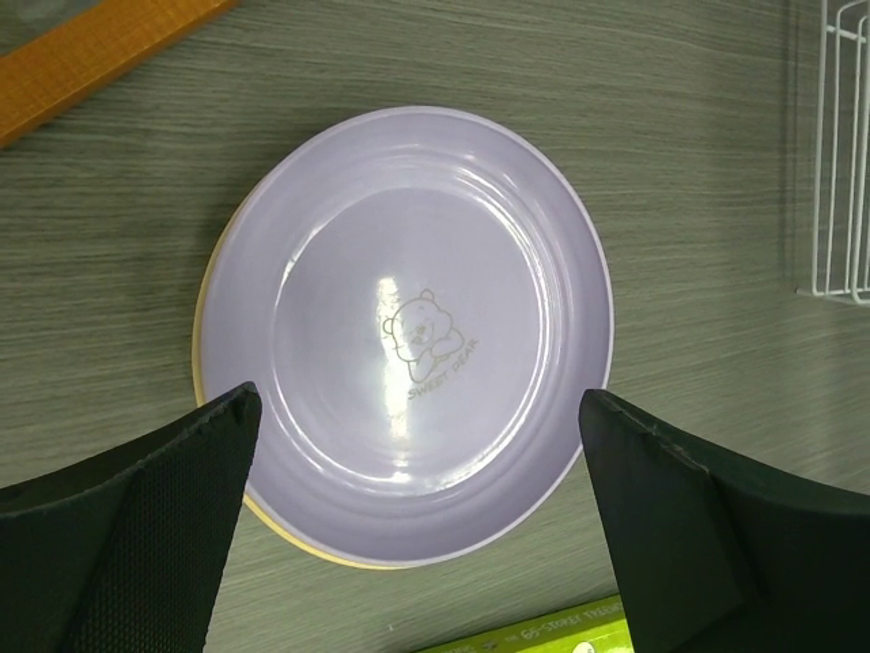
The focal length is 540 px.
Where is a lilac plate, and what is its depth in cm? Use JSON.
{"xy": [423, 354], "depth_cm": 24.9}
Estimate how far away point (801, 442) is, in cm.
44.0
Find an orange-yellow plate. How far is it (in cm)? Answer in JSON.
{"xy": [196, 340], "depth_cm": 18.8}
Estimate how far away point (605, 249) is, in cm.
33.0
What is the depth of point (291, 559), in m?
0.253
